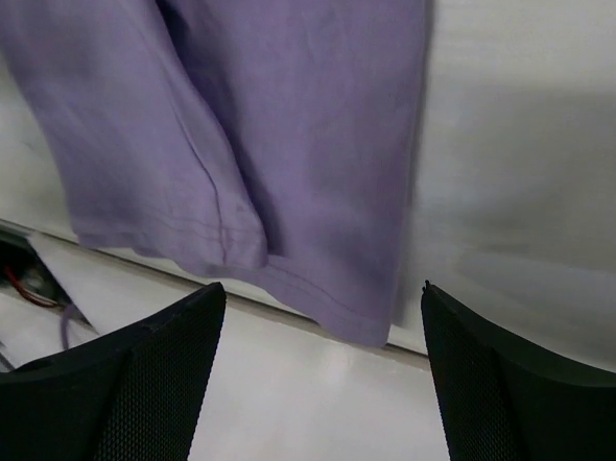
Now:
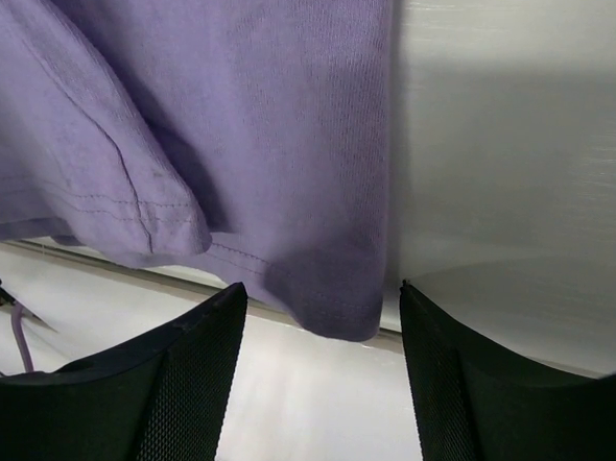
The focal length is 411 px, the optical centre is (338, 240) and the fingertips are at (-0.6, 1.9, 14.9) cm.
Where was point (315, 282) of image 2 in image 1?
[341, 297]
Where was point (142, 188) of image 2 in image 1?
[227, 217]
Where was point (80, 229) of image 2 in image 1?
[168, 243]
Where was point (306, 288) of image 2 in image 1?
[334, 302]
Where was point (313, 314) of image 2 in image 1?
[337, 324]
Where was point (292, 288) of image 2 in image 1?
[324, 302]
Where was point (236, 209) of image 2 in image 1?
[290, 238]
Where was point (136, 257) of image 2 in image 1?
[207, 268]
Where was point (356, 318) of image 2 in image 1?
[372, 328]
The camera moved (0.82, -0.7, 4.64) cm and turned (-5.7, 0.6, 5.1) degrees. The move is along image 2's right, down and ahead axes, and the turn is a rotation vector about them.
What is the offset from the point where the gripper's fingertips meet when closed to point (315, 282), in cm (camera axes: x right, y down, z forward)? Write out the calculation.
Match in image 1: (341, 297)
Lens distortion: small
With the camera's turn undone = (341, 297) rotated by (5.7, -0.6, -5.1) degrees = (340, 256)
Parallax in y = 256 - 282 = -26 px
Pixels from centre = 256 - 240 = 16 px
Depth = (focal length · move down - pixels from centre · move ahead) / parallax = (411 · (-0.7) - 16 · 4.64) / (-26) = (-287.7 - 74.24) / (-26) = -361.94 / (-26) = 13.9 cm
Right of the camera = (x - centre x) · depth / focal length = (315 - 338) · 13.9 / 411 = -0.8 cm
Down from the camera = (y - centre y) · depth / focal length = (282 - 240) · 13.9 / 411 = 1.4 cm
From the fingertips = (right, down, depth) - fingertips = (-0.8, 1.4, 13.9) - (-0.6, 1.9, 14.9) = (-0.2, -0.5, -1.0) cm
Between the fingers? maybe
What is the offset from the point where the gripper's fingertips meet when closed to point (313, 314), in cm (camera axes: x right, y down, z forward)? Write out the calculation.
Match in image 1: (337, 324)
Lens distortion: small
With the camera's turn undone = (337, 324) rotated by (5.7, -0.6, -5.1) degrees = (338, 282)
Parallax in y = 282 - 314 = -32 px
Pixels from centre = 282 - 240 = 42 px
Depth = (focal length · move down - pixels from centre · move ahead) / parallax = (411 · (-0.7) - 42 · 4.64) / (-32) = (-287.7 - 194.88) / (-32) = -482.58 / (-32) = 15.1 cm
Right of the camera = (x - centre x) · depth / focal length = (313 - 338) · 15.1 / 411 = -0.9 cm
Down from the camera = (y - centre y) · depth / focal length = (314 - 240) · 15.1 / 411 = 2.7 cm
From the fingertips = (right, down, depth) - fingertips = (-0.9, 2.7, 15.1) - (-0.6, 1.9, 14.9) = (-0.3, 0.8, 0.2) cm
Between the fingers? yes
